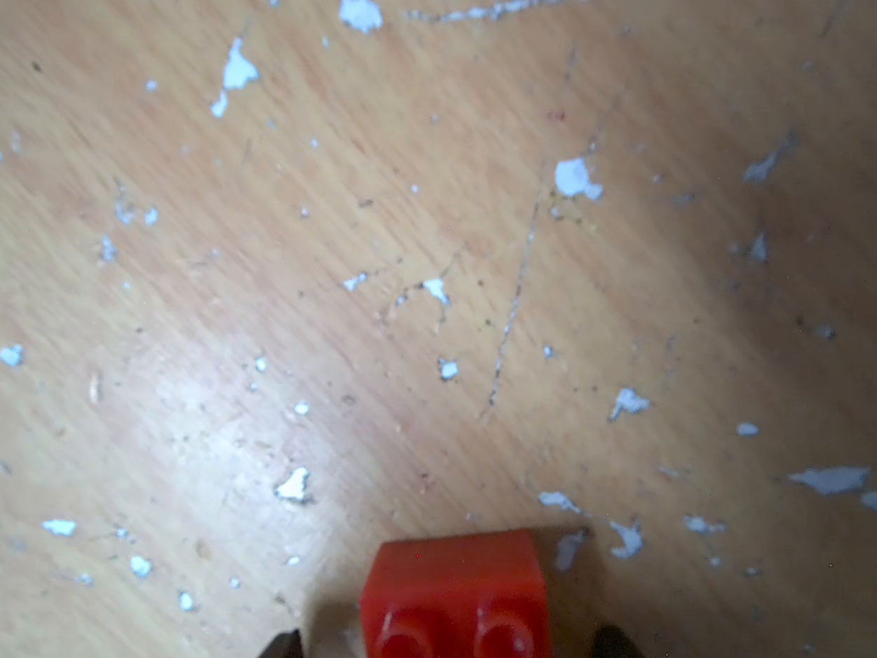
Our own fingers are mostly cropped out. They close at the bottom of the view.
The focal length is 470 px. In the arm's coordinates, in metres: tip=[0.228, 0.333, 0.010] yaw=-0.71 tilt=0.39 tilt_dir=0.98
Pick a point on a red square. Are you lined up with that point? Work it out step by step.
Red square: pixel (456, 594)
Spot straight below the gripper: (437, 656)
Error right in the picture ≈ 0.004 m
Error up in the picture ≈ 0.020 m
Picture right, in the arm's axes = (cos(yaw), sin(yaw)) = (cos(-0.71), sin(-0.71)) = (0.758, -0.652)
Picture up, in the arm's axes = (-sin(yaw), cos(yaw)) = (0.652, 0.758)
Move = error right × picture right + error up × picture up = 0.004 × (0.758, -0.652) + 0.020 × (0.652, 0.758) = (0.016, 0.013) m
New position = tip + move = (0.228, 0.333) + (0.016, 0.013) = (0.244, 0.346) m
Distance to move = √(0.016² + 0.013²) = 0.021 m
Lined up (within 0.02 m)? 0.021 ≥ 0.02, so no
